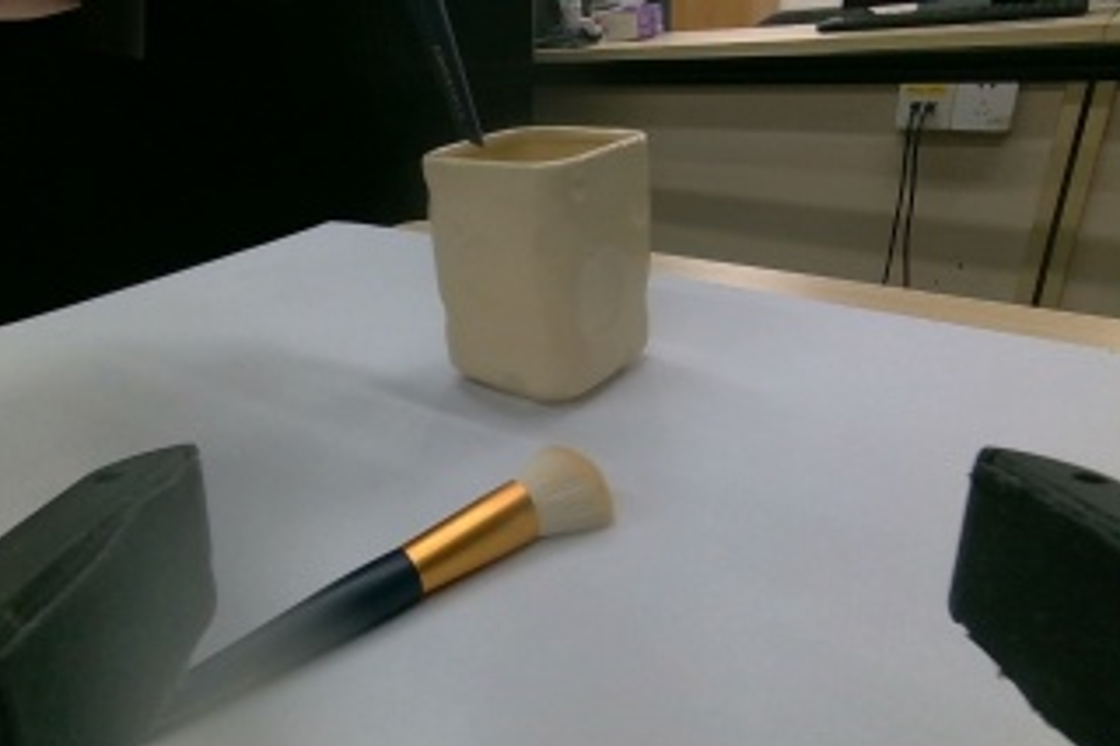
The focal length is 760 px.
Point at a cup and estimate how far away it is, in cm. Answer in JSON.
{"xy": [540, 260], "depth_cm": 31.1}
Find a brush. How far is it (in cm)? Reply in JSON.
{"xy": [446, 555], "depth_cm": 24.3}
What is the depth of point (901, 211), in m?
1.370
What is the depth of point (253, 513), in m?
0.300
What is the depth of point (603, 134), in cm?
35.0
